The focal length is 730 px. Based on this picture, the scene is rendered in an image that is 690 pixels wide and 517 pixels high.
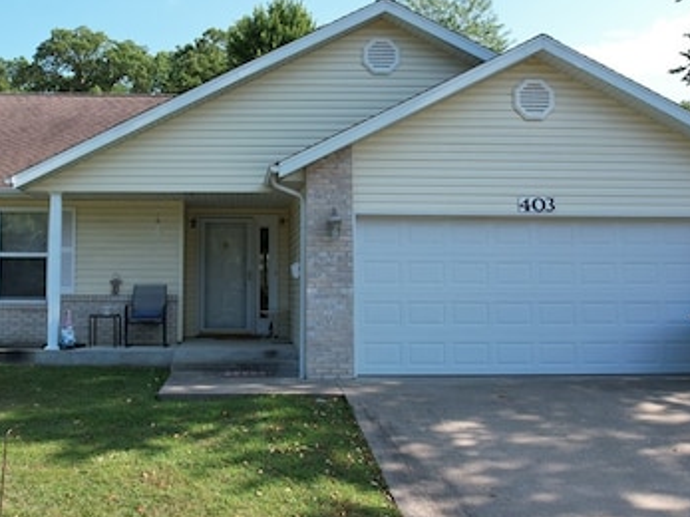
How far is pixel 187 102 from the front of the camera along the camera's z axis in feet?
37.8

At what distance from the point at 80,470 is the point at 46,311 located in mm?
7529

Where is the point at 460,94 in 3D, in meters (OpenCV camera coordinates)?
(1.61, -2.34, 10.59)

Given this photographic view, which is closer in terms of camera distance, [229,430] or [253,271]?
[229,430]

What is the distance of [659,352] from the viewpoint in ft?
36.7

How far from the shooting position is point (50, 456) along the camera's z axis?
6.49m

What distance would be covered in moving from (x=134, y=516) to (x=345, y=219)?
582cm

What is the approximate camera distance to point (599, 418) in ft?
27.9

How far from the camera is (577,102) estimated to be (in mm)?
10855

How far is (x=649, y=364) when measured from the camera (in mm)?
11130

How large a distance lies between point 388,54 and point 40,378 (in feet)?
25.2

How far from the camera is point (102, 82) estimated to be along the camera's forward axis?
1906 inches

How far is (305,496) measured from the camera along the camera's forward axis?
5818 millimetres

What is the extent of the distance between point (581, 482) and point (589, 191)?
5431 millimetres

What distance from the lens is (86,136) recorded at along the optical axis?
1483cm

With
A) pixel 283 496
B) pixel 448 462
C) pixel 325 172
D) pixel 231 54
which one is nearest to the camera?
pixel 283 496

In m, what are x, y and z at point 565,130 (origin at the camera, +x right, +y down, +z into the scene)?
(3.11, -1.85, 10.86)

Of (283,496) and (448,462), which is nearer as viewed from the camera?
(283,496)

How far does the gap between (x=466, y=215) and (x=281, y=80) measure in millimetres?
3954

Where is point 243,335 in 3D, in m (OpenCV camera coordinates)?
(-2.01, 1.49, 14.25)

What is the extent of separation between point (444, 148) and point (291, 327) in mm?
5184

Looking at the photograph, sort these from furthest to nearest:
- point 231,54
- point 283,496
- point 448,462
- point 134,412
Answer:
point 231,54
point 134,412
point 448,462
point 283,496

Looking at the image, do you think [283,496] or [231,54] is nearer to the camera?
[283,496]
